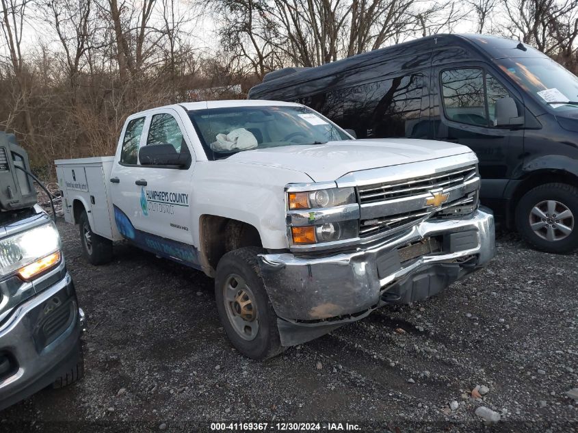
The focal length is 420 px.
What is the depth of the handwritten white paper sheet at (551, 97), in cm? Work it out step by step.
Opposite edges: (537, 93), (570, 100)
Real span ≈ 37.7 cm
Span in pixels = √((570 − 537)² + (100 − 93)²) = 34 px
Depth = focal length × real span ÷ span in pixels = 420 × 37.7 ÷ 34 = 465.7 cm
